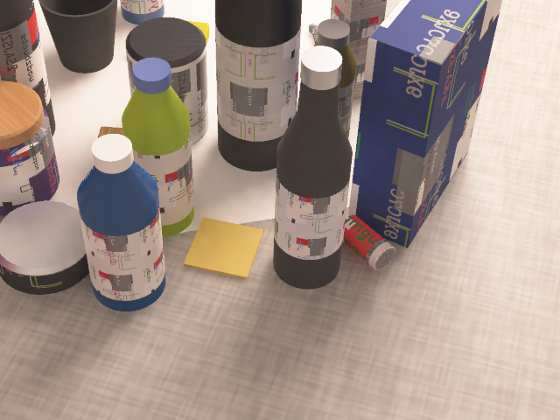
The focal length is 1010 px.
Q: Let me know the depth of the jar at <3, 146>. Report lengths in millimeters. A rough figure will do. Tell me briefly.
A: 869 mm, roughly.
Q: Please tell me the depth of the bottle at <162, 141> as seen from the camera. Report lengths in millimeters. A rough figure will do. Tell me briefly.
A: 836 mm, roughly.
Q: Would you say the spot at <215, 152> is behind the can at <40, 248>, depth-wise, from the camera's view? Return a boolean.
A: True
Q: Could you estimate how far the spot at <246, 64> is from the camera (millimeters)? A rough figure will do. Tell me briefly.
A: Approximately 886 mm.
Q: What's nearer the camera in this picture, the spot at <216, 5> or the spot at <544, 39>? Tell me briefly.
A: The closer one is the spot at <216, 5>.
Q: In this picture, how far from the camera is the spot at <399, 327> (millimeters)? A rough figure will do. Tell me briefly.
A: About 860 mm.
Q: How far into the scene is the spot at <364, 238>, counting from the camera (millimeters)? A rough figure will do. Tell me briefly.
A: Maybe 894 mm.
